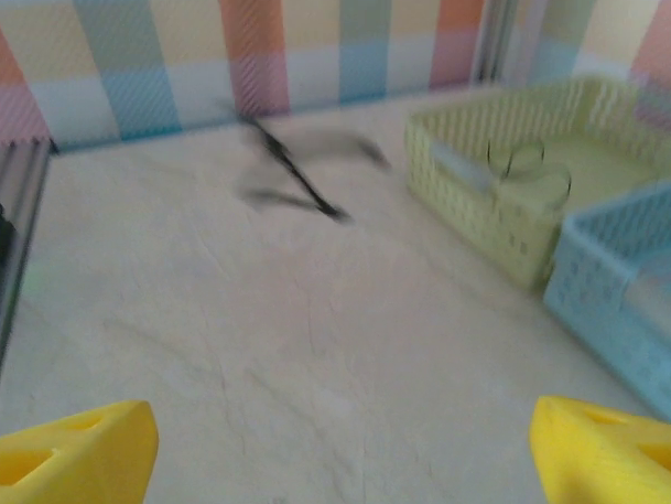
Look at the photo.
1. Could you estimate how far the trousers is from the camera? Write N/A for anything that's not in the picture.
N/A
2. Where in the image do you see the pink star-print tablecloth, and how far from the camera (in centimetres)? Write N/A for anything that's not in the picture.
N/A
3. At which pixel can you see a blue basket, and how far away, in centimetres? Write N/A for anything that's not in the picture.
column 632, row 279, 25.5 centimetres
